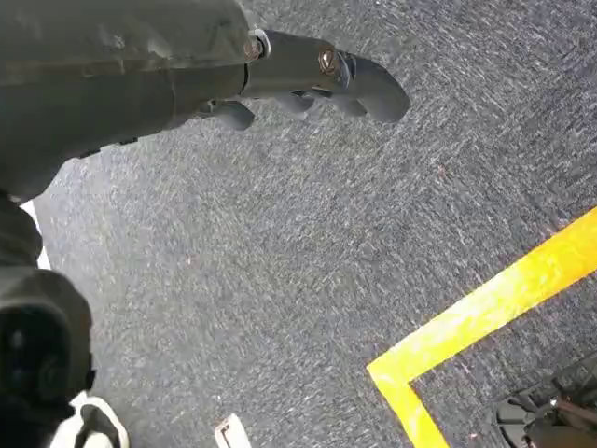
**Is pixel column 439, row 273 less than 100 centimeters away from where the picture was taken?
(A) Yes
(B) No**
A

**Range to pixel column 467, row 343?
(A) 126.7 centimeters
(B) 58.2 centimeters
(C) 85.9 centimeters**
B

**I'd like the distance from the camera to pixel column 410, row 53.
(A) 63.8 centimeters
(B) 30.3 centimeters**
A

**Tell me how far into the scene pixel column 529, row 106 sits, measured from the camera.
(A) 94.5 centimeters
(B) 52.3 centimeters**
B

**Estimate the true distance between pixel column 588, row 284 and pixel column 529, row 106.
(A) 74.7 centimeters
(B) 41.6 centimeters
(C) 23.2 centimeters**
C

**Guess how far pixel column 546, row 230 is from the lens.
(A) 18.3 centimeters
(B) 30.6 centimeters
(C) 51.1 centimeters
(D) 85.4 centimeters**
C

